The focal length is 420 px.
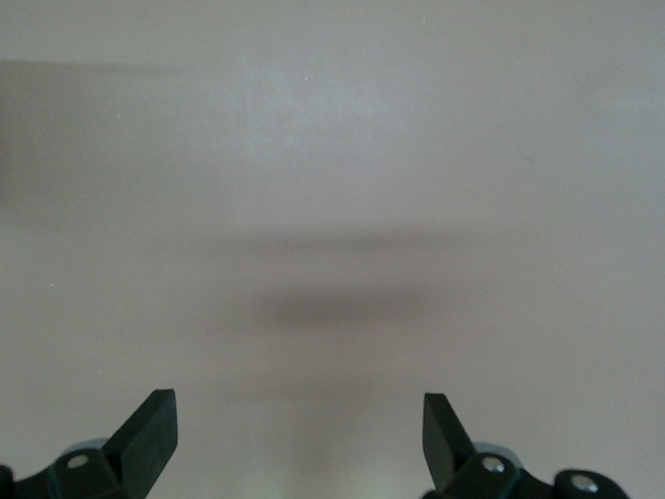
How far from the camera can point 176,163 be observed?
1.780ft

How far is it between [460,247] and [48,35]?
586mm

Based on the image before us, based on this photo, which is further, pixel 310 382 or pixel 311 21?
pixel 310 382

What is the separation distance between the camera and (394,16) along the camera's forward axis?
515mm

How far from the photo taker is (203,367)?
1.960 feet

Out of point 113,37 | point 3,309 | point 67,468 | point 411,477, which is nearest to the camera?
point 67,468

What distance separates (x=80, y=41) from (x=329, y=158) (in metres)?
0.337

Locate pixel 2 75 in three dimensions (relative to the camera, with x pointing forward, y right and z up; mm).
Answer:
(516, -409, 216)

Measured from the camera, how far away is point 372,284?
580 millimetres

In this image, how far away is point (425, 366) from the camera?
606 millimetres

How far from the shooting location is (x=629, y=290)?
0.591 metres

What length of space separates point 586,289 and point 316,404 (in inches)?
16.45

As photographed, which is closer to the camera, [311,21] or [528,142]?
[311,21]

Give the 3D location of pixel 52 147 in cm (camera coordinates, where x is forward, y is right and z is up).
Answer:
(53.5, -36.0, 13.1)

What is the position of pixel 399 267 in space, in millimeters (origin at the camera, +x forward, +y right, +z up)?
(577, 91, -25)

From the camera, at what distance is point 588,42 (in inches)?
20.70

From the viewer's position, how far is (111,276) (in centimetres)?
56.9

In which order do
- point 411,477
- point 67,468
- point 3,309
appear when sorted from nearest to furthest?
point 67,468
point 3,309
point 411,477

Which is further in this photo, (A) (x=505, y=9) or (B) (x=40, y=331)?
(B) (x=40, y=331)

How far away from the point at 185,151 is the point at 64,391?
38.9 cm

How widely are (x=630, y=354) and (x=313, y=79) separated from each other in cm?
59.6

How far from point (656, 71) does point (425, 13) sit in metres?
0.308

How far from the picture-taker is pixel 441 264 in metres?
0.577
